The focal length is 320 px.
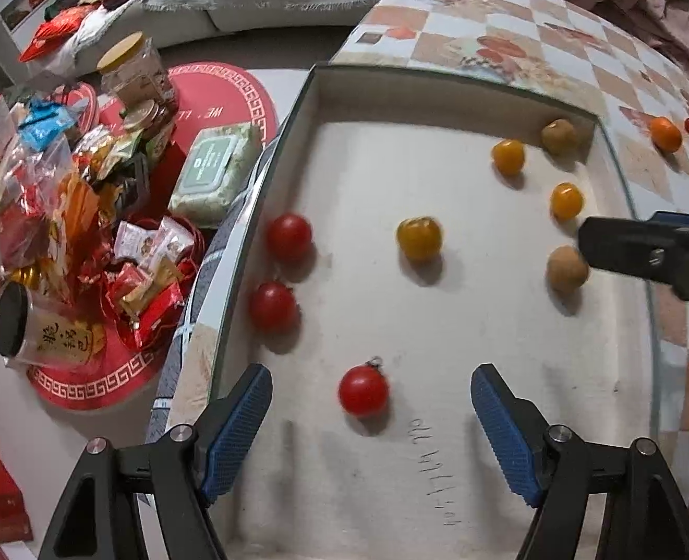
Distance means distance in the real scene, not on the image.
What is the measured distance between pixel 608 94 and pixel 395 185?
11.06 inches

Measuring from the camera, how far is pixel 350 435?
0.442 feet

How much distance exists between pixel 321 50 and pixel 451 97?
118.0 centimetres

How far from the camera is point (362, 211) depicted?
174 millimetres

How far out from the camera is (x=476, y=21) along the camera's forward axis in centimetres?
25.1

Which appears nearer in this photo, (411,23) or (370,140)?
(370,140)

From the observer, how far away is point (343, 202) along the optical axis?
0.580 feet

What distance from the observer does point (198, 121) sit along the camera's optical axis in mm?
498

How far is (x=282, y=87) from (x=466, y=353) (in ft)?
3.791

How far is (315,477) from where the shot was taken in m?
0.129

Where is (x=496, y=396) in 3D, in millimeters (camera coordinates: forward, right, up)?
(87, 47, -36)

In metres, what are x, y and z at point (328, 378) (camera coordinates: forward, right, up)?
(0.145, -0.008, -0.045)

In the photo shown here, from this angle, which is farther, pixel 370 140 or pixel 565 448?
pixel 370 140

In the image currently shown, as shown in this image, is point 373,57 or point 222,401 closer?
point 222,401

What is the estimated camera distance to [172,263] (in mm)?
341

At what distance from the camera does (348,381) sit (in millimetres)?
126
